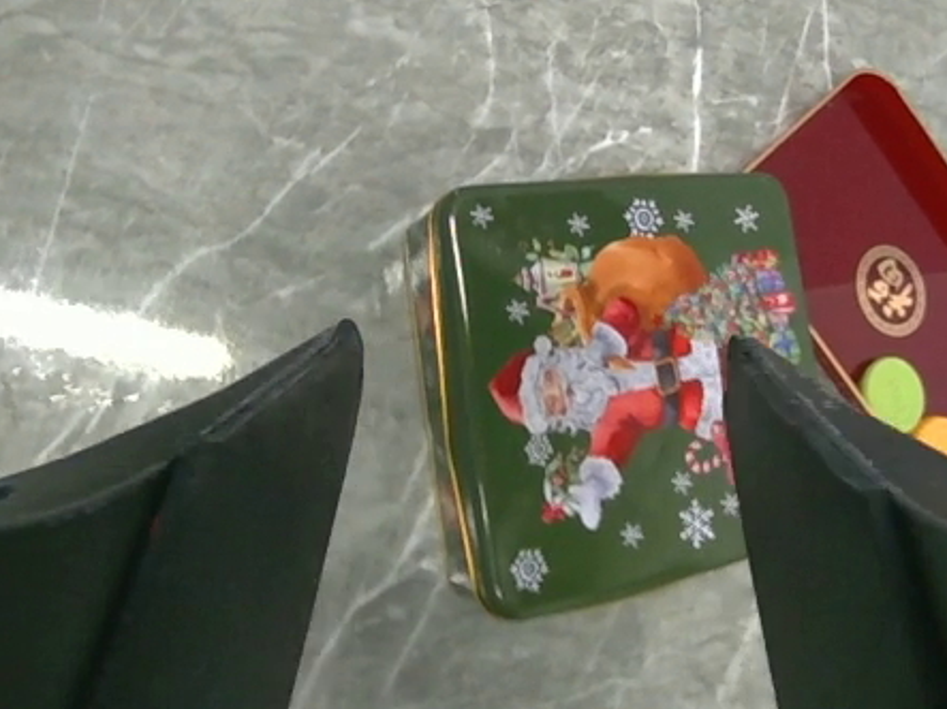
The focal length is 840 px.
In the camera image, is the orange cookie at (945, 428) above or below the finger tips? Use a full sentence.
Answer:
In the camera image, the orange cookie at (945, 428) is below the finger tips.
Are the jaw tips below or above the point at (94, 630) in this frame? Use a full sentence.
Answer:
The jaw tips appear above the point at (94, 630) in the frame.
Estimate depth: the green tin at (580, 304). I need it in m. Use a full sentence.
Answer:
Relative to the camera, the green tin sits at a depth of 0.344 meters.
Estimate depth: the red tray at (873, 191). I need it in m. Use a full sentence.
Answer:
Relative to the camera, the red tray sits at a depth of 0.518 meters.
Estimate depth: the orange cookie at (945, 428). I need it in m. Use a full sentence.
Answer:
Relative to the camera, the orange cookie at (945, 428) sits at a depth of 0.485 meters.
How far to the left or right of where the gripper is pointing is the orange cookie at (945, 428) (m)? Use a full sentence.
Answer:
The left-right offset of the orange cookie at (945, 428) with respect to the end effector is 0.221 meters to the right.
